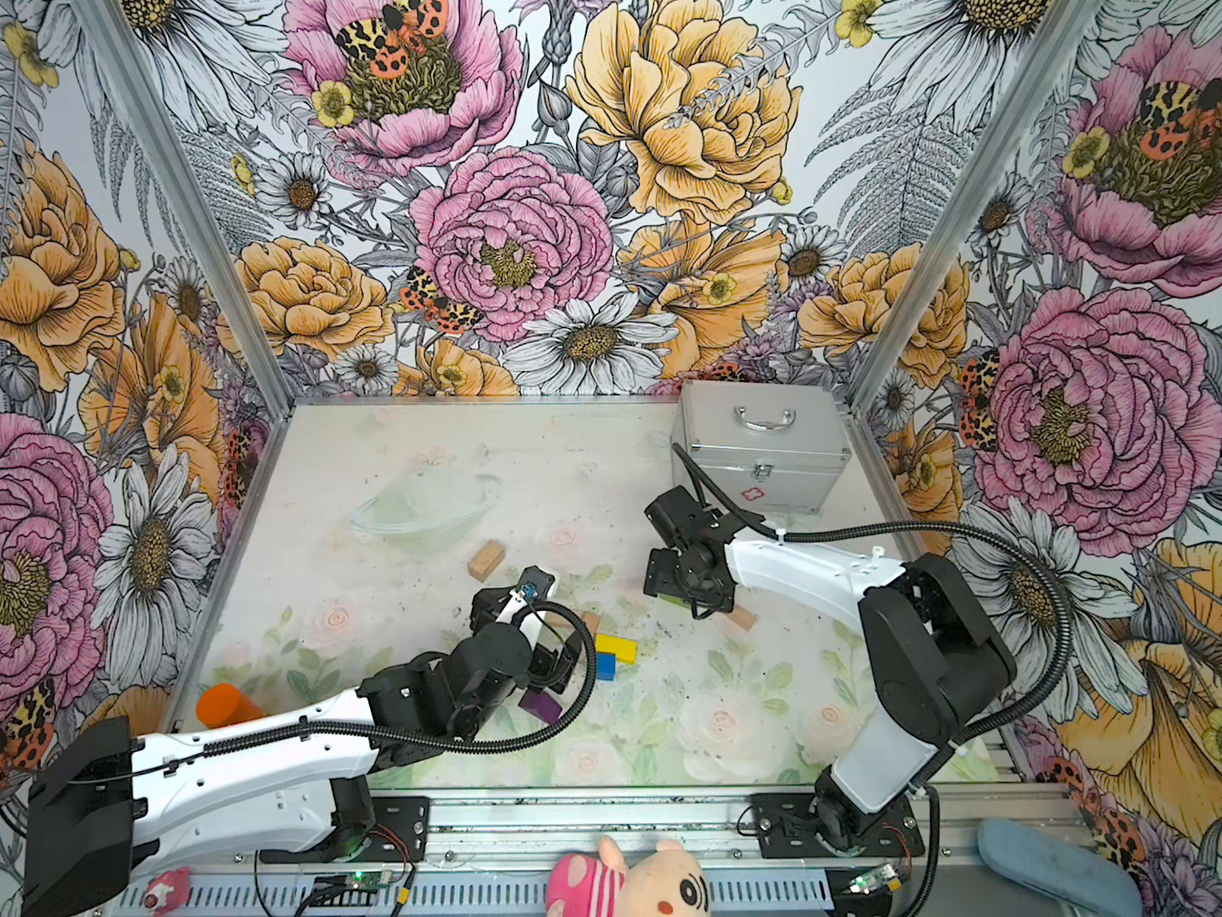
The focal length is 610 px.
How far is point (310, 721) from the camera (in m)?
0.516
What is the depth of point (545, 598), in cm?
65.7
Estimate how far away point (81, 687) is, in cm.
73.8
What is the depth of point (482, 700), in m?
0.577
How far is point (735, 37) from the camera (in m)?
0.798
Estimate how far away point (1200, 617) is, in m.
0.631
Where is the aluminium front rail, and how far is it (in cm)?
(488, 851), 74.4 cm
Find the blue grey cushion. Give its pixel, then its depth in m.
(1040, 859), 0.710 m
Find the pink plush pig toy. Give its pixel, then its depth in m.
(664, 881), 0.650 m
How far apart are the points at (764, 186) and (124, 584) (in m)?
1.089
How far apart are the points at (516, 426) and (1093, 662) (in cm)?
92.4
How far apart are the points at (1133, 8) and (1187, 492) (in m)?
0.553
